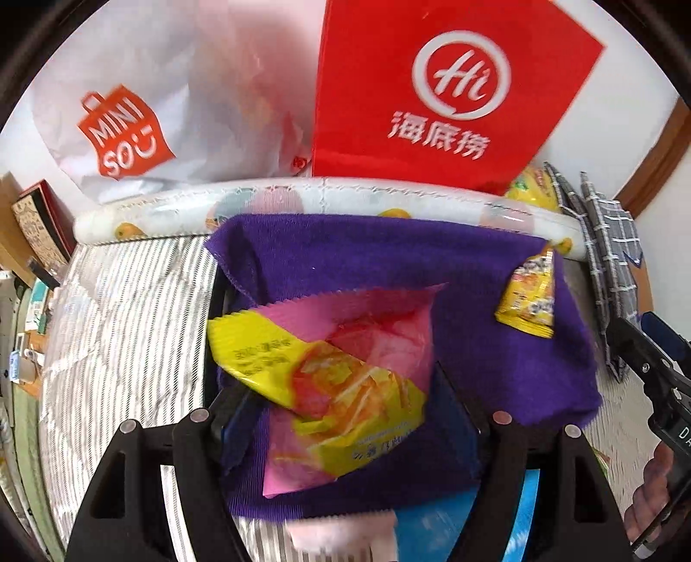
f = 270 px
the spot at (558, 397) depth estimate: 7.4 inches.
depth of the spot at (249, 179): 8.4 inches.
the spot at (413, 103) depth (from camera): 6.9 inches.
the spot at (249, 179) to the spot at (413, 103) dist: 6.3 inches.
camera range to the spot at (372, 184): 8.2 inches.
